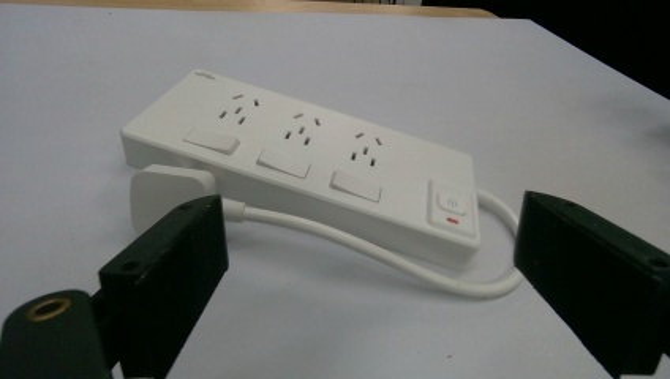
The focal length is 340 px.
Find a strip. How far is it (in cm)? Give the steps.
Location: (316, 169)
Opposite edges: (144, 110), (478, 217)
Size in the image = √((478 − 144)² + (217 − 110)²) = 351 px
True size ≈ 21.1 cm
Depth = focal length × true size ÷ size in the image = 340 × 21.1 ÷ 351 = 20.4 cm
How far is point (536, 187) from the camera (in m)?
0.285
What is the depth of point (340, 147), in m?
0.222
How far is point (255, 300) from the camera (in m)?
0.167
